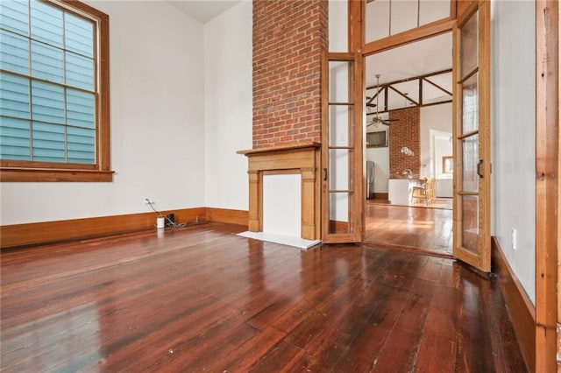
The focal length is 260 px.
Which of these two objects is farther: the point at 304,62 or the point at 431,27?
the point at 304,62

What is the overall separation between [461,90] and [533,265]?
1.91 meters

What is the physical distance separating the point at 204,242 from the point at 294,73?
7.81 ft

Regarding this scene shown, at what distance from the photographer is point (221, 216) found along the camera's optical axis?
177 inches

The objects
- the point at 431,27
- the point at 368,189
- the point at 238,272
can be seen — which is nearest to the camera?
the point at 238,272

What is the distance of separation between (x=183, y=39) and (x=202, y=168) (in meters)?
2.21

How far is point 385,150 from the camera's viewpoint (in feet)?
35.7

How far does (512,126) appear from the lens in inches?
59.9

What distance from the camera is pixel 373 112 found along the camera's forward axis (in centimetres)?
978

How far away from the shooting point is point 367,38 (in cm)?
302

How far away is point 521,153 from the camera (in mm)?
1276

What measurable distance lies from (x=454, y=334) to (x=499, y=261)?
983 millimetres

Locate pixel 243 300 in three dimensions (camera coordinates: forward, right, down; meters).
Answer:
(1.56, -0.23, 0.69)

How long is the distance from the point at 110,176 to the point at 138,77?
1519 mm

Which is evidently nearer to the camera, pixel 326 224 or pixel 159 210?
pixel 326 224

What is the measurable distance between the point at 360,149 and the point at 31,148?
3.79 metres

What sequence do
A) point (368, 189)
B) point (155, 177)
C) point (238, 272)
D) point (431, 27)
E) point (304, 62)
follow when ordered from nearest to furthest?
point (238, 272) → point (431, 27) → point (304, 62) → point (155, 177) → point (368, 189)

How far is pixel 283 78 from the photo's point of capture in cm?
342

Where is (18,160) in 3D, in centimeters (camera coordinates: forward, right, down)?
(286, -291, -29)

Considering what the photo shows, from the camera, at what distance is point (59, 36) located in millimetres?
3162

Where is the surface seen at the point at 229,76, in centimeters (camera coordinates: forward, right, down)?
(435, -87, -186)

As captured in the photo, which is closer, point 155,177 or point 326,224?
point 326,224

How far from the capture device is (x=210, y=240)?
313cm
